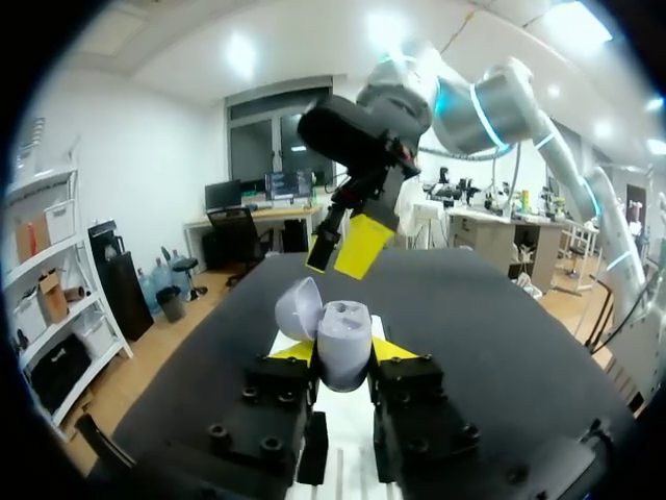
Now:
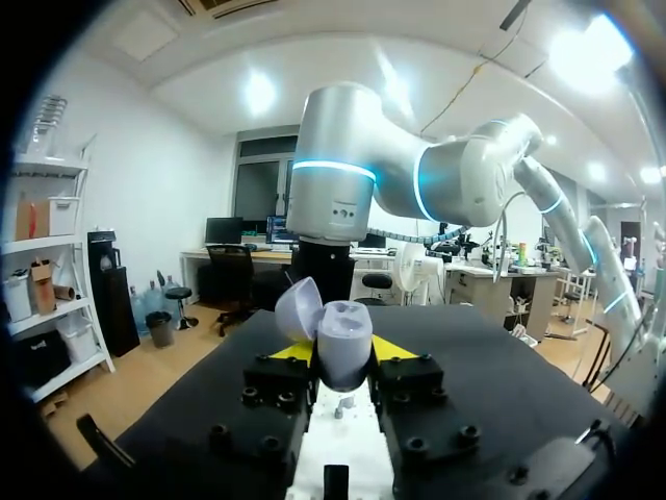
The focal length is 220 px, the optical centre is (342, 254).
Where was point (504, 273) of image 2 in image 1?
[507, 220]
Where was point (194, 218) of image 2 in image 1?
[191, 188]
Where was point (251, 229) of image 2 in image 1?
[250, 189]
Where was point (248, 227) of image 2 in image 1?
[246, 188]
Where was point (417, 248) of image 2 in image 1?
[416, 191]
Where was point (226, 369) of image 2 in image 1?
[224, 325]
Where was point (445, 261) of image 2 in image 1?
[447, 206]
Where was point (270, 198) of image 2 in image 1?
[266, 155]
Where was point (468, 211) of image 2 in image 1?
moved
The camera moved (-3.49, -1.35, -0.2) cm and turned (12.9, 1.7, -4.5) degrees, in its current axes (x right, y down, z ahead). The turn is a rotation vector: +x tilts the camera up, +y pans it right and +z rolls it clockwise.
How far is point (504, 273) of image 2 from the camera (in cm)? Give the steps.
Match in image 1: (507, 220)
Lens distortion: too large to triangulate
Depth by eye: about 130.1 cm
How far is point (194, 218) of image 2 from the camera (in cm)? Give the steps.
Match in image 1: (191, 188)
Lens distortion: too large to triangulate
Depth by eye: about 232.6 cm
